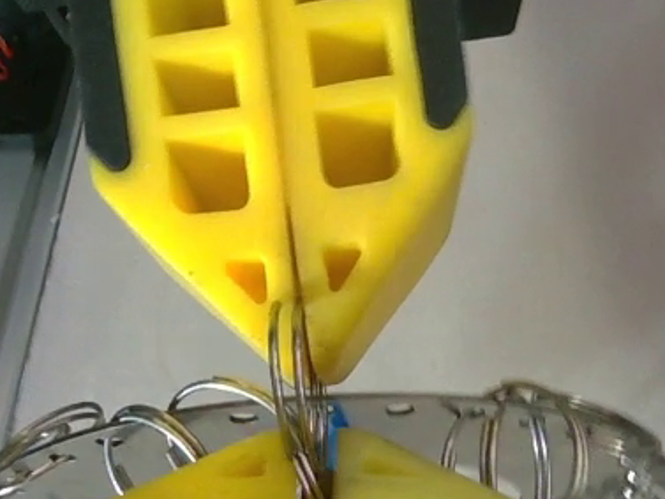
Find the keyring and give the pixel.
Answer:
[491,445]

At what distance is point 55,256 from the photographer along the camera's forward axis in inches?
12.29

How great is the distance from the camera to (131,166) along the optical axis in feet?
0.29

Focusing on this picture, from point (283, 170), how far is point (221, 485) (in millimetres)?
39

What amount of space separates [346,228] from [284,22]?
1.12 inches

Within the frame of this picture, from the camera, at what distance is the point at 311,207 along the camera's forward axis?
8.8cm

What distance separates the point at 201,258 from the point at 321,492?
3.2 cm

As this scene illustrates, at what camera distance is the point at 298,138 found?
89 millimetres

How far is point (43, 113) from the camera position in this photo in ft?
1.14

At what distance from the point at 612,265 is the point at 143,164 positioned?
0.27 meters

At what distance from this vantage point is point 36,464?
12.2 centimetres

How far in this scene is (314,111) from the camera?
0.291 feet

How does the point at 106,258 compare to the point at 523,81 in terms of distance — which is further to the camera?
the point at 523,81

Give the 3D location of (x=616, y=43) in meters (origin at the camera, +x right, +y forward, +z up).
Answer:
(0.163, 0.398, 0.119)

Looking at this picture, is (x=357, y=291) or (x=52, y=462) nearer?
(x=357, y=291)

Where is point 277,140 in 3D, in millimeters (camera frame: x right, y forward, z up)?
(-7, 89, 14)

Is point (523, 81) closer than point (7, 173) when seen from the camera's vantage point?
No

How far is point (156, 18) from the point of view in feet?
0.30
